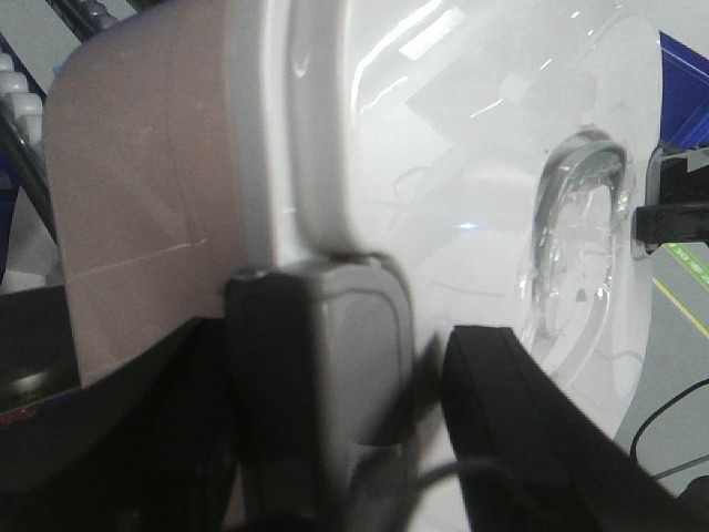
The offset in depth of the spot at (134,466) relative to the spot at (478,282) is -0.066 meters.
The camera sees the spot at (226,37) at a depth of 0.096 meters.
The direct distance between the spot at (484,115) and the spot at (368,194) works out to 0.045 meters.
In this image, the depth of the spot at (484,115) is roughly 0.130 meters.
